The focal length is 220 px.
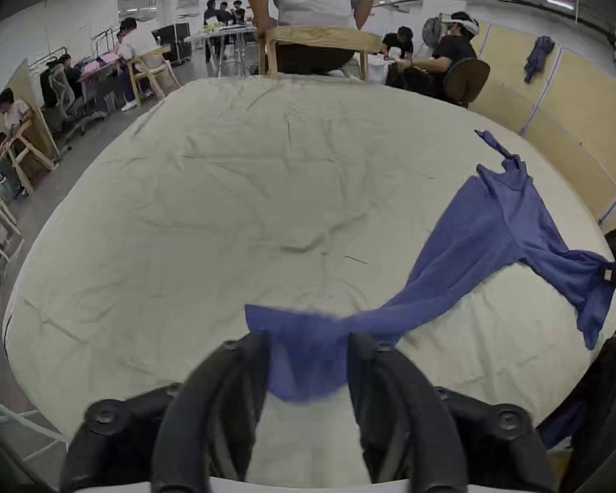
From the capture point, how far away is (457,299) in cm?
21.5

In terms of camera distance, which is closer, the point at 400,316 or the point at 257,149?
the point at 400,316

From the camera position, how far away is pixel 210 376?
0.066 meters

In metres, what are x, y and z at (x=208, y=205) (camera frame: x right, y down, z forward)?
(-0.135, -0.054, 0.276)

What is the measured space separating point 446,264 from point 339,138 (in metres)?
0.306

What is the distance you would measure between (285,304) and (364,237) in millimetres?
126

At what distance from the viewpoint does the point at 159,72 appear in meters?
1.734

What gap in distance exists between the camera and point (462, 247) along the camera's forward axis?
258mm

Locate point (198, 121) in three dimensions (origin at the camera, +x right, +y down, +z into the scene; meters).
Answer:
(-0.265, -0.297, 0.430)

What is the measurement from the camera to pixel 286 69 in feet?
3.006

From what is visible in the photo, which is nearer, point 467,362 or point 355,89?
point 467,362

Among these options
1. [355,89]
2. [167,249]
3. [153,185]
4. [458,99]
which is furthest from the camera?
[458,99]

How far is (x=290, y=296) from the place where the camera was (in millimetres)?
217

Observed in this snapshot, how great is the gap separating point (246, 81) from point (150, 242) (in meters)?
0.727

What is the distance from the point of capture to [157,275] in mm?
215

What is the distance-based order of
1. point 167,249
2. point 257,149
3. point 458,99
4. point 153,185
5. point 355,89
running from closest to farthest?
point 167,249 → point 153,185 → point 257,149 → point 355,89 → point 458,99

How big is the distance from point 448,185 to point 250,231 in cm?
35.6

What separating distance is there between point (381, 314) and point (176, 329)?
0.202 metres

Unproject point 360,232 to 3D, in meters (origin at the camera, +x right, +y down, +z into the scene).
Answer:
(0.065, -0.017, 0.269)

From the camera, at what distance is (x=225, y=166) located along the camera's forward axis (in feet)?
1.075

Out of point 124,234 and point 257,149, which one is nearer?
point 124,234

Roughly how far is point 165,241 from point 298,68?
1.179 metres

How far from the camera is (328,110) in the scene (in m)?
0.487
